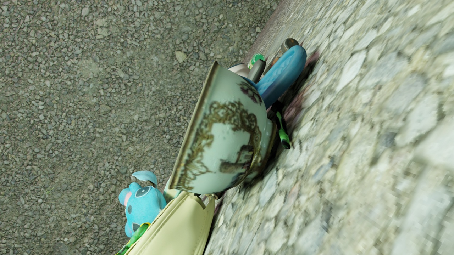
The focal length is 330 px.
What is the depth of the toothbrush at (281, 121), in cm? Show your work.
Edges: (276, 100), (286, 149)
Actual span across the line of sight ≈ 6.3 cm
Span in pixels = √((286 - 276)² + (149 - 100)²) = 50 px
Distance = focal length · actual span / span in pixels = 330 · 6.3 / 50 = 41.6 cm
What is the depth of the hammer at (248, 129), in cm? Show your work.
Edges: (302, 46), (186, 189)
Actual span across the line of sight ≈ 33.3 cm
Span in pixels = √((302 - 186)² + (189 - 46)²) = 184 px
Distance = focal length · actual span / span in pixels = 330 · 33.3 / 184 = 59.7 cm
